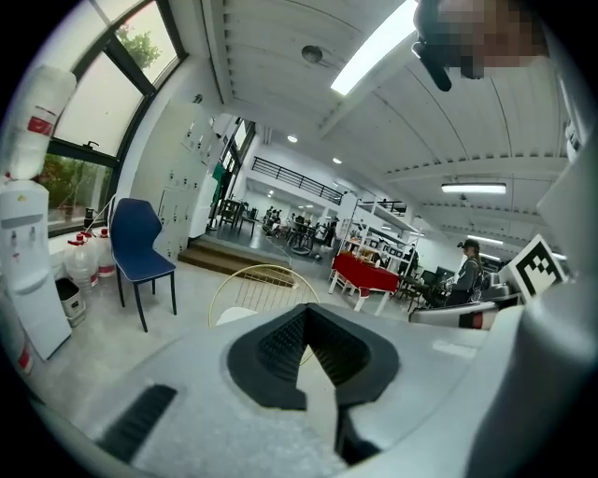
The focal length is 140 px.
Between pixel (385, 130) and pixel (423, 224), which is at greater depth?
pixel (423, 224)
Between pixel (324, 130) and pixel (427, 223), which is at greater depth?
pixel (427, 223)
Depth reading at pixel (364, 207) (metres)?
2.89 m
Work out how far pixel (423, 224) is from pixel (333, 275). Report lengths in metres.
4.10 m
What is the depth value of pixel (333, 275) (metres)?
3.08 m
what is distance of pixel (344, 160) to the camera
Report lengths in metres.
2.70 m
